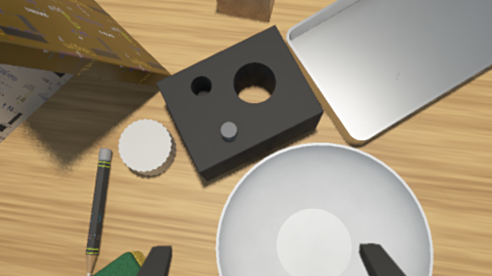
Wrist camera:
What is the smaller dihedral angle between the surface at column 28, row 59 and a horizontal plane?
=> 90°.
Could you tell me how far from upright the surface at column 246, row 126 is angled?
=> 90°.
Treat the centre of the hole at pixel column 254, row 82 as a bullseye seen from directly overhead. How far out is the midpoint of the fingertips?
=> 10.0 cm.
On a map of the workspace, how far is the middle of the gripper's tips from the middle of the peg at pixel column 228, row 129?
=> 7.0 cm.
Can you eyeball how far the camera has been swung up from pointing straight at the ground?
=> 13°.
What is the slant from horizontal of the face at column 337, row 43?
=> 0°.
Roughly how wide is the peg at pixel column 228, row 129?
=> 0.9 cm.
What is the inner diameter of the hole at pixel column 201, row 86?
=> 1.4 cm.
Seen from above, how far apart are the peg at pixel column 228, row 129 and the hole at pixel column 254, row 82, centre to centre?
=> 3.6 cm.
